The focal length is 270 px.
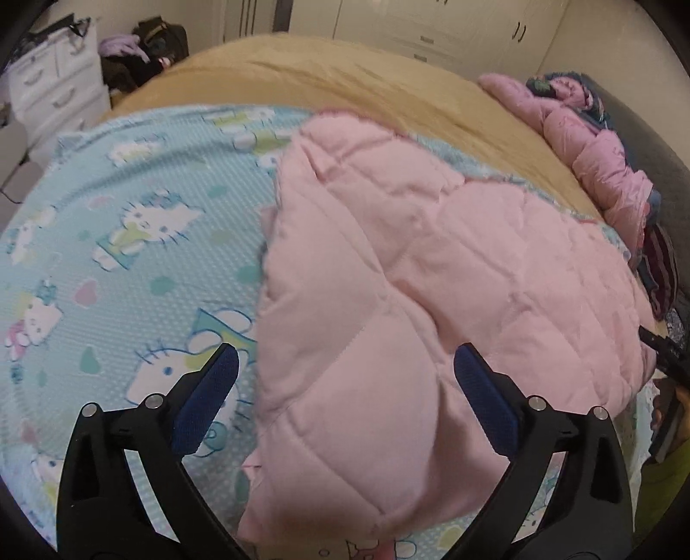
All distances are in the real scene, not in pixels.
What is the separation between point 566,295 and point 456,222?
10.2 centimetres

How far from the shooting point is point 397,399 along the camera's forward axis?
0.094 m

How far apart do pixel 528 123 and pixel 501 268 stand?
4.501 ft

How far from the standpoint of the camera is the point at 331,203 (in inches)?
5.63

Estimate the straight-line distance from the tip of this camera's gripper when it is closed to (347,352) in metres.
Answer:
0.033

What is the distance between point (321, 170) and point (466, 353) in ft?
0.458

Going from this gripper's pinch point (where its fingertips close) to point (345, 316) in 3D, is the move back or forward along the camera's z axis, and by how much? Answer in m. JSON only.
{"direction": "back", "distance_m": 0.027}

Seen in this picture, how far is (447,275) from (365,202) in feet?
0.216

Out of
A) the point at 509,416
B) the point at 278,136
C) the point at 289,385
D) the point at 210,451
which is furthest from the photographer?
the point at 278,136

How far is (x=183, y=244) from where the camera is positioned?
0.678 ft

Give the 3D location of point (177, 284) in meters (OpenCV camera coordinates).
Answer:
(-0.136, 0.008, 0.186)

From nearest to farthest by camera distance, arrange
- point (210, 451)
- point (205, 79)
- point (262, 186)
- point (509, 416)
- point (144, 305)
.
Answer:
1. point (509, 416)
2. point (210, 451)
3. point (144, 305)
4. point (262, 186)
5. point (205, 79)

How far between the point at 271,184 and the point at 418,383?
0.816 ft

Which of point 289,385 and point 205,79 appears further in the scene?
point 205,79

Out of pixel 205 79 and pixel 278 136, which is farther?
pixel 205 79

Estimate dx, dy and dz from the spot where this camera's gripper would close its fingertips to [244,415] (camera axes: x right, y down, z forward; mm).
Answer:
(-65, 57, 17)

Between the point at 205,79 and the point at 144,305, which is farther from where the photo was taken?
the point at 205,79

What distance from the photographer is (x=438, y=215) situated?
15.7cm

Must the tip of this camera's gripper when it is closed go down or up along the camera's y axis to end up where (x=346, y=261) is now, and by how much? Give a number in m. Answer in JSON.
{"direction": "up", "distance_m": 0.041}

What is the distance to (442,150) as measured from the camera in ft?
1.246

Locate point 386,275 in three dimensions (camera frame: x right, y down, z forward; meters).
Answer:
(0.023, 0.000, 0.144)

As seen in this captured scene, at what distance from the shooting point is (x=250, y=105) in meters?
0.358

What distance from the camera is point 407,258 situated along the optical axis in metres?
0.145

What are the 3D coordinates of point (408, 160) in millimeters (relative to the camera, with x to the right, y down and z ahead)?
(47, -85, 180)

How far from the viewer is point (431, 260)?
14.2 cm

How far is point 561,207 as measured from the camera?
434 mm

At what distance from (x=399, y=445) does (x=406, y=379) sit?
2.8 centimetres
